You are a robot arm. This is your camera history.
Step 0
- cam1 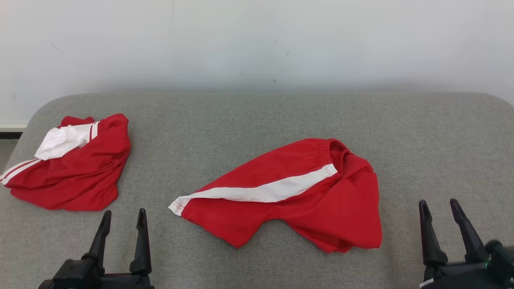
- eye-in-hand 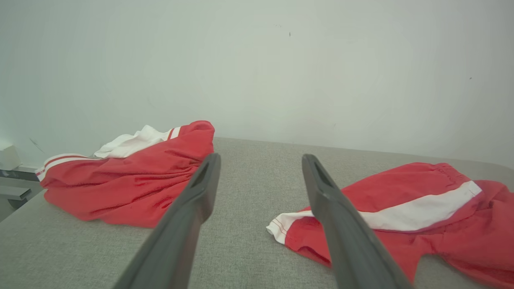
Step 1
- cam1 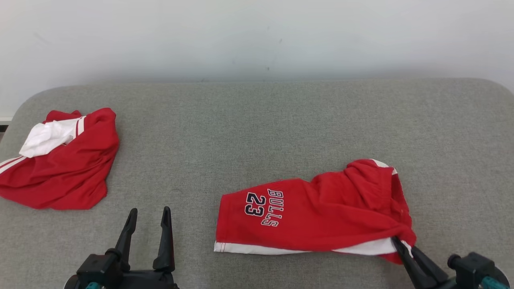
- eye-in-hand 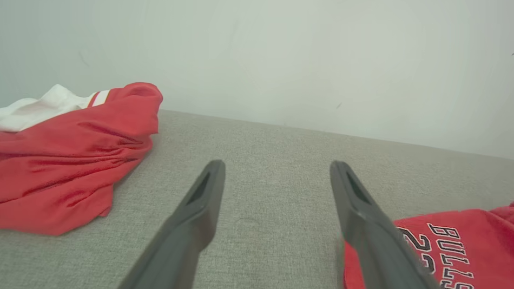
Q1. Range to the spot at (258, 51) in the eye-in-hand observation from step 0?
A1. 576 millimeters.

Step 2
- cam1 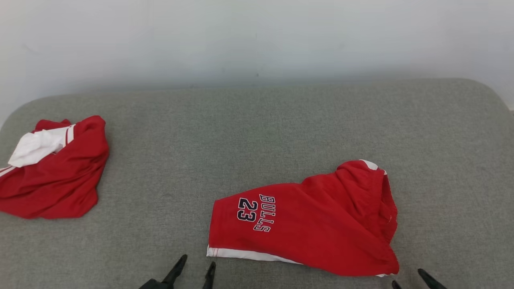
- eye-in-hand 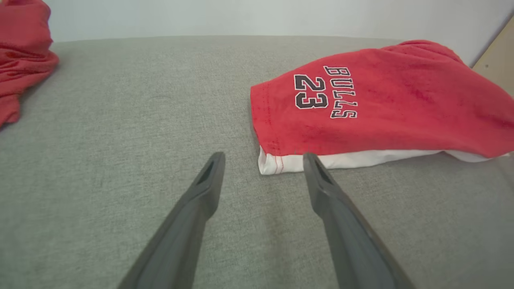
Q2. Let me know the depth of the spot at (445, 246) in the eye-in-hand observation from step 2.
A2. 150 millimeters.

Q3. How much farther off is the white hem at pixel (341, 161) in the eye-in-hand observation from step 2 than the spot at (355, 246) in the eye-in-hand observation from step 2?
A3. 110 millimeters.

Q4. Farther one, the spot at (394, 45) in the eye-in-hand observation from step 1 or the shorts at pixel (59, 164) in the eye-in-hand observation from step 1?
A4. The spot at (394, 45) in the eye-in-hand observation from step 1.

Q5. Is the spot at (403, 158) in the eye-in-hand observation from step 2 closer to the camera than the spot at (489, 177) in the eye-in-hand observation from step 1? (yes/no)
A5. Yes.

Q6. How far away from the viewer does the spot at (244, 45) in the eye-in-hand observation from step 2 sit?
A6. 318 millimeters.

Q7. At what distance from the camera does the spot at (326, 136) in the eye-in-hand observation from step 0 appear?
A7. 671 millimeters.

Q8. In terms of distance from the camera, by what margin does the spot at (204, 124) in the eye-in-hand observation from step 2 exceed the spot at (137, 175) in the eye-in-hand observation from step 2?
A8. 37 millimeters.

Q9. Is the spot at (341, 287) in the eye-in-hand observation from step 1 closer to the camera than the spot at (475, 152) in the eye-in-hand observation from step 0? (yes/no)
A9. Yes.

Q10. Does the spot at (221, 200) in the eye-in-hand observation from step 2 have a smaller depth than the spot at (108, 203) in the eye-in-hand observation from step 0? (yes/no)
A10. Yes.

